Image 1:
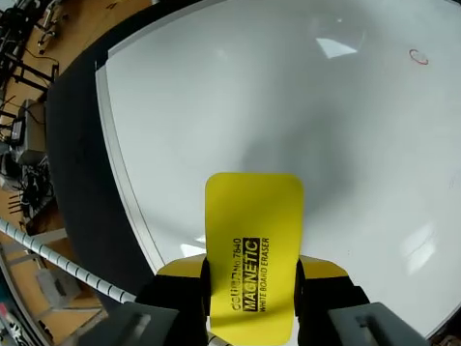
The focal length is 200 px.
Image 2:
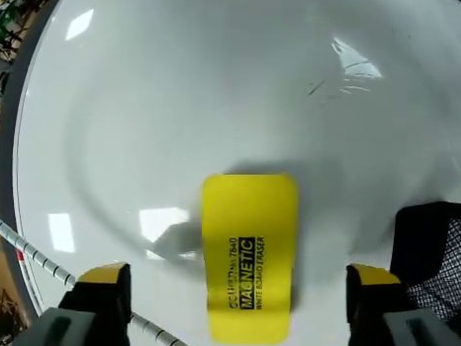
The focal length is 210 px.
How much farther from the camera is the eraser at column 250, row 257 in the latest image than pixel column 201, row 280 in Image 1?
2.6 cm
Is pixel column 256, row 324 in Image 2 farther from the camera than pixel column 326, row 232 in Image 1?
no
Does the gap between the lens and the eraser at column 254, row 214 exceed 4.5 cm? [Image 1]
yes
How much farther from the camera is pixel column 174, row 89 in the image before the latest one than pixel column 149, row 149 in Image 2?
3.8 cm
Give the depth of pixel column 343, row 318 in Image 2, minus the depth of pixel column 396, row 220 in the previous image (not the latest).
-2.6 cm
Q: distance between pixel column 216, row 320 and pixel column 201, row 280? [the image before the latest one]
3.6 cm
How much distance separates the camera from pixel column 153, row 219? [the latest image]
13.4 cm
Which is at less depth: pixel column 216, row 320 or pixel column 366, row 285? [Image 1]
pixel column 216, row 320
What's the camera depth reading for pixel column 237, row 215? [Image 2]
10.5 cm
